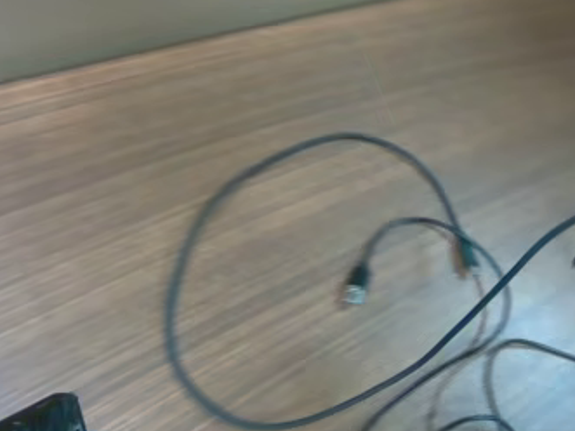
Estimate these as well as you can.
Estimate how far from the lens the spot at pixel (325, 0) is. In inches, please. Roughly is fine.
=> About 21 inches.
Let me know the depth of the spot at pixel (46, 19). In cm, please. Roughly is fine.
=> It's about 41 centimeters away.
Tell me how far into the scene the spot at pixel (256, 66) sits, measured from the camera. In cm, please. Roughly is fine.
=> 49 centimeters from the camera.
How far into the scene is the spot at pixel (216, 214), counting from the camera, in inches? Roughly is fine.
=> That's 17 inches.
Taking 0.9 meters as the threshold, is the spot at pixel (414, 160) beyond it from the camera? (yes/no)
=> No
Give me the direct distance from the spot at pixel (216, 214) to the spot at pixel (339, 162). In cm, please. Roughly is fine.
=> Straight line: 11 centimeters.
